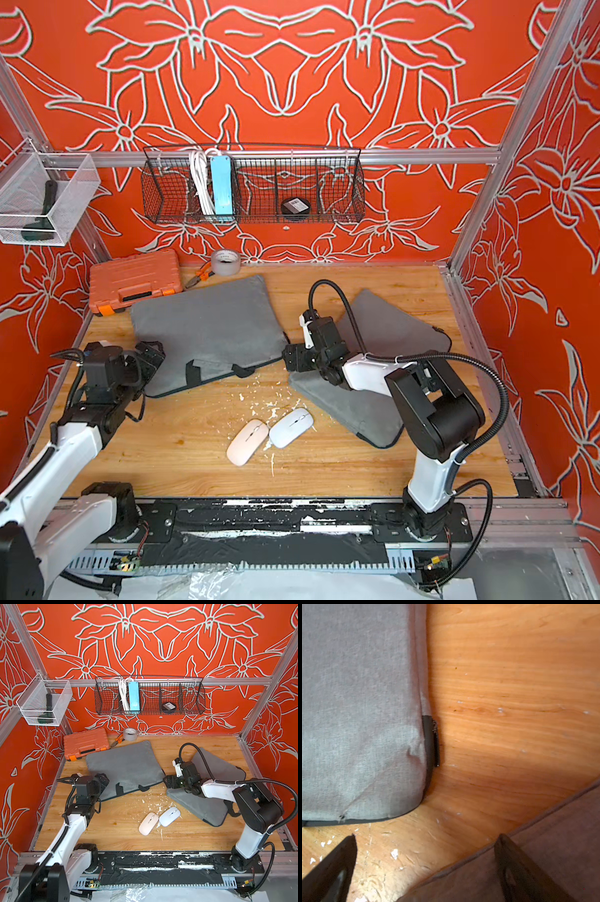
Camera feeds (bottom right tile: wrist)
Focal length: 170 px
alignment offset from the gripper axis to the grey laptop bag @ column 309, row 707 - left: 0.106 m, up: 0.055 m
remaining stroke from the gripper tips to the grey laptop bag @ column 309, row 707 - 0.085 m
